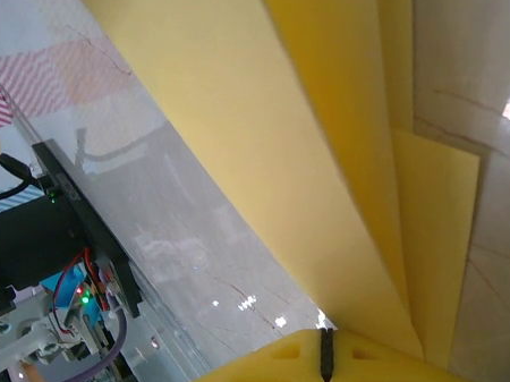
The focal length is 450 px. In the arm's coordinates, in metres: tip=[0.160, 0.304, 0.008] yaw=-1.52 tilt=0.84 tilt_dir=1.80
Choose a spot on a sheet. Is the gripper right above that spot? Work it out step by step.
Sheet: at (294, 117)
Going straight down, the gripper lands at: (343, 343)
Gap right in the image ≈ 0.000 m
Gap up in the image ≈ 0.056 m
Image right, in the arm's axes = (cos(yaw), sin(yaw)) = (cos(-1.52), sin(-1.52)) = (0.051, -0.999)
Image up, in the arm's axes = (-sin(yaw), cos(yaw)) = (0.999, 0.051)
Move = gap right × image right + gap up × image up = 0.000 × (0.051, -0.999) + 0.056 × (0.999, 0.051) = (0.056, 0.003) m
Target = tip + move = (0.160, 0.304) + (0.056, 0.003) = (0.216, 0.307) m
Length of the move = √(0.056² + 0.003²) = 0.056 m
Lined up (within 0.02 m)? 0.056 ≥ 0.02, so no
